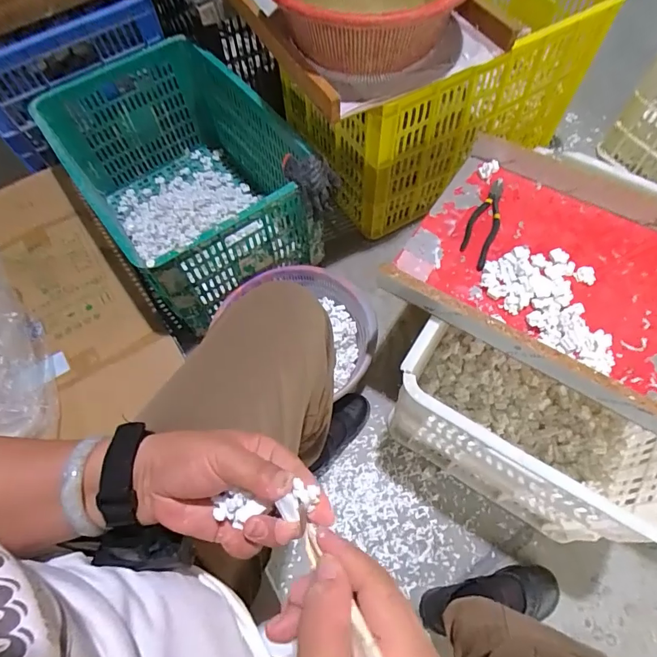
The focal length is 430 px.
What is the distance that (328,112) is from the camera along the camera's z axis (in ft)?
2.445

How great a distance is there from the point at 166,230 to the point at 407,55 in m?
0.655

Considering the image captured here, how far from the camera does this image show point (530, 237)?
2.419ft

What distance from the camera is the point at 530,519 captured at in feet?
2.684

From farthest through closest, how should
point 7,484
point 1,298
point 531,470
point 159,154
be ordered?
point 159,154 > point 1,298 > point 531,470 > point 7,484

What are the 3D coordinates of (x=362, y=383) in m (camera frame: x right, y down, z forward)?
(0.075, 0.123, 0.955)

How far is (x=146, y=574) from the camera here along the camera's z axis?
0.319m

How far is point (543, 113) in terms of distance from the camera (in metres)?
1.086

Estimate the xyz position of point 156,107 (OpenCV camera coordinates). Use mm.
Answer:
(-451, -580, 1123)

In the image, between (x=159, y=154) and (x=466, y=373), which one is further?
(x=159, y=154)

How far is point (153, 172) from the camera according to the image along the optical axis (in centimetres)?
122.5

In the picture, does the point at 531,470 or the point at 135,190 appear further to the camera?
the point at 135,190

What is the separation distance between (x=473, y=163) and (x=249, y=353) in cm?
59.0

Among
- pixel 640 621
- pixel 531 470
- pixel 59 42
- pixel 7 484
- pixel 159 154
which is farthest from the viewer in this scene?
pixel 159 154

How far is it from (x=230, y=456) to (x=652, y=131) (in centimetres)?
130.8

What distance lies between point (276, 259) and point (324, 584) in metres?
0.853

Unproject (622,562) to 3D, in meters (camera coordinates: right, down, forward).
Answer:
(0.550, 0.438, 0.802)

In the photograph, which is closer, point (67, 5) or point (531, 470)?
point (531, 470)

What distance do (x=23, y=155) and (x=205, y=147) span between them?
450 millimetres

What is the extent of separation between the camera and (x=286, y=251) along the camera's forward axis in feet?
3.312

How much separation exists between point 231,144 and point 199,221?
283mm

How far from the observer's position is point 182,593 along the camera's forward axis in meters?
0.315

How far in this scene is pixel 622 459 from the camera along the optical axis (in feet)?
2.526
